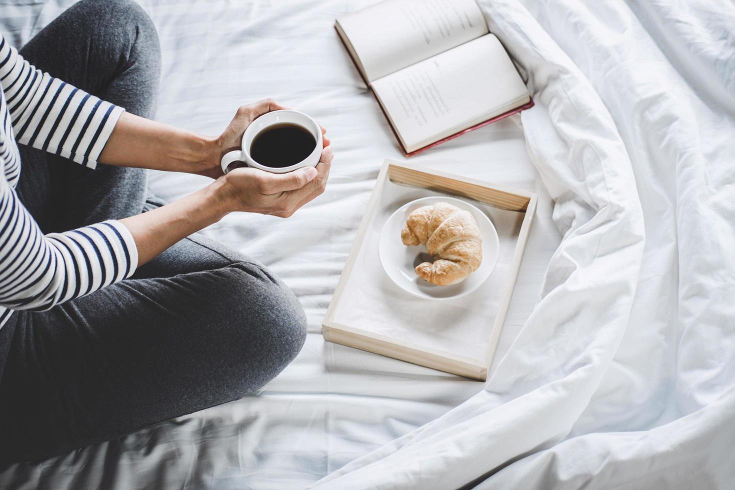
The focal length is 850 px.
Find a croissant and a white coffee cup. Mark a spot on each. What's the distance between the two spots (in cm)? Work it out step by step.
Croissant: at (445, 242), depth ≈ 117.9 cm
White coffee cup: at (265, 124), depth ≈ 105.8 cm
Gap across the image ≈ 27.8 cm
Depth gap = 117.9 - 105.8 = 12.1 cm
Straight-line distance = √(gap across the image² + depth gap²) = √(27.8² + 12.1²) = 30.3 cm
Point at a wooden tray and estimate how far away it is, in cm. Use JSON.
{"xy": [417, 312], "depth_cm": 120.8}
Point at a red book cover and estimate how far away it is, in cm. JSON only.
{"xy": [438, 142], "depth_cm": 134.1}
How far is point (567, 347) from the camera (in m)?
1.08
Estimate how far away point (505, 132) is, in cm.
135.6
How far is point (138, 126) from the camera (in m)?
1.15
